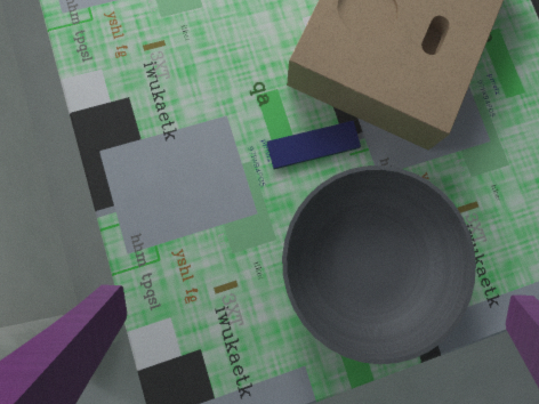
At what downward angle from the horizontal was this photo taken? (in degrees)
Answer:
81
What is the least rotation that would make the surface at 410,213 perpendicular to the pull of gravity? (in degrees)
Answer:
39
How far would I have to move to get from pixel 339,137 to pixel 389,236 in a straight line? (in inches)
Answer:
3.3
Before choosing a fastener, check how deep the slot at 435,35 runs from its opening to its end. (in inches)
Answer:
0.7
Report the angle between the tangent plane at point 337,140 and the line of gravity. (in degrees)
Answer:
90
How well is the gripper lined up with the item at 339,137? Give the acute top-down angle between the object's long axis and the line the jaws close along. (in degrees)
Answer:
17
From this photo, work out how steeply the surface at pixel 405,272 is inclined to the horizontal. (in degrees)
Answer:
0
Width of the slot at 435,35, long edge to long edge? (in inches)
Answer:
0.5
